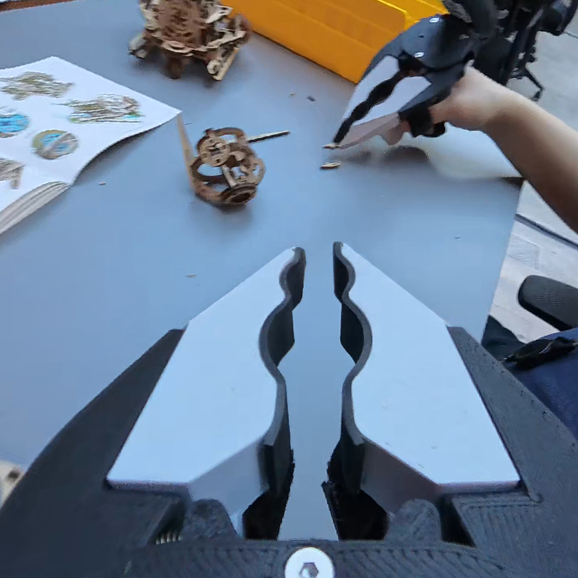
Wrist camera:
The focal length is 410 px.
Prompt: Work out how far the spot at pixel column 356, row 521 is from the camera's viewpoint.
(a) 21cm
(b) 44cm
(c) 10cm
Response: a

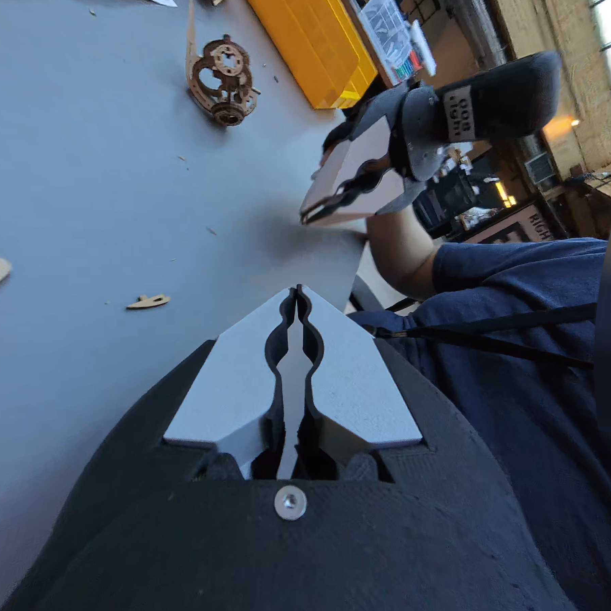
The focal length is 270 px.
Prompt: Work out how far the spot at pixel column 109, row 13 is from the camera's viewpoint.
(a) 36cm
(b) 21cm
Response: b

